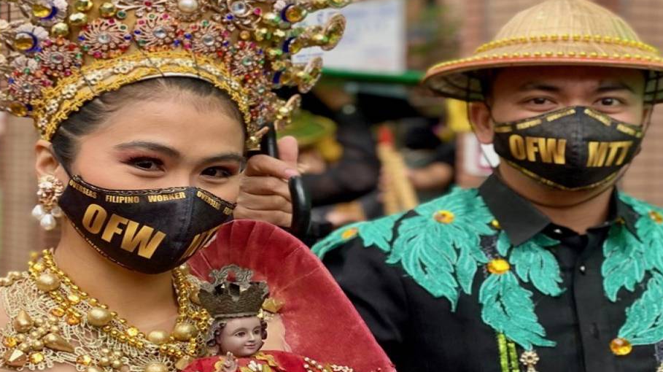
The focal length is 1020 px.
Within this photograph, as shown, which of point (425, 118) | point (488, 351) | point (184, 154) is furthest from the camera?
point (425, 118)

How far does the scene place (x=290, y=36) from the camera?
2.32 m

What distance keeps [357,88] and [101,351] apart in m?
4.85

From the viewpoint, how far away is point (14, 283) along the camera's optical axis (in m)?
2.11

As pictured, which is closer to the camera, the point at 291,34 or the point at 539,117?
the point at 291,34

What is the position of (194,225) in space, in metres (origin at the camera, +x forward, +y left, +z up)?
(1.99, 0.27, -0.08)

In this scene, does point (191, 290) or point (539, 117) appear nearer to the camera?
point (191, 290)

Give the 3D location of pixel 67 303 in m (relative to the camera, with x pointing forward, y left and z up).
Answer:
(2.09, 0.55, -0.24)

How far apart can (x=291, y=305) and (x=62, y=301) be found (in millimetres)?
511

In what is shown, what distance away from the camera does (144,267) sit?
6.67 feet

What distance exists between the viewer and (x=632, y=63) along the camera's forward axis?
2793mm

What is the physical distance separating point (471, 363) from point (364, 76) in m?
3.93

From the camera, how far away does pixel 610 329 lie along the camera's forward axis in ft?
9.18

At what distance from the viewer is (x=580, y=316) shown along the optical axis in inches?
110

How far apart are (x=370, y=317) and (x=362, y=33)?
5.72 meters

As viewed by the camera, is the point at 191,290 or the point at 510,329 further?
the point at 510,329

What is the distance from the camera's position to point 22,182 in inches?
389

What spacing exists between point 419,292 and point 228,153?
896mm

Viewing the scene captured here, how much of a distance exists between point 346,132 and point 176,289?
157 inches

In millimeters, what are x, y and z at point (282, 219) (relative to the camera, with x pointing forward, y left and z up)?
(2663, 128, -89)

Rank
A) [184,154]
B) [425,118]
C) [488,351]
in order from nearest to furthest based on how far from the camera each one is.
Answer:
[184,154]
[488,351]
[425,118]

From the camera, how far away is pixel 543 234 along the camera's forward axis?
2.89 m

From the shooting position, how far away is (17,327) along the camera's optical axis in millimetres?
1991
